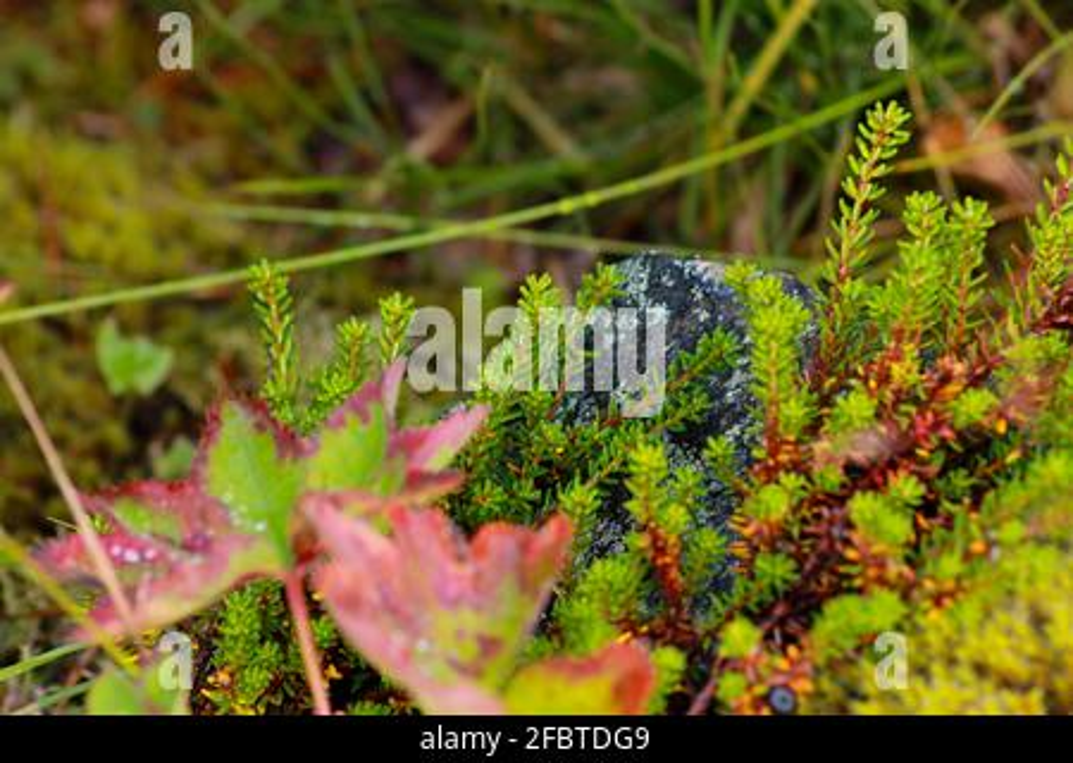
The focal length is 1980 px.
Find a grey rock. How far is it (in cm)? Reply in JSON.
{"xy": [723, 389], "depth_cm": 40.8}
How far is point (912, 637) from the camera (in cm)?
34.4
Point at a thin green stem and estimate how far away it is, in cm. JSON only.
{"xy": [306, 642], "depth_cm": 34.0}
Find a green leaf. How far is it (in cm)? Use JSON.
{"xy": [253, 478], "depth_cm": 35.1}
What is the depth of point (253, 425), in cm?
35.5
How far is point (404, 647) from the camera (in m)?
0.317
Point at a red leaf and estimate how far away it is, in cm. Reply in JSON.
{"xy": [439, 599], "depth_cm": 32.4}
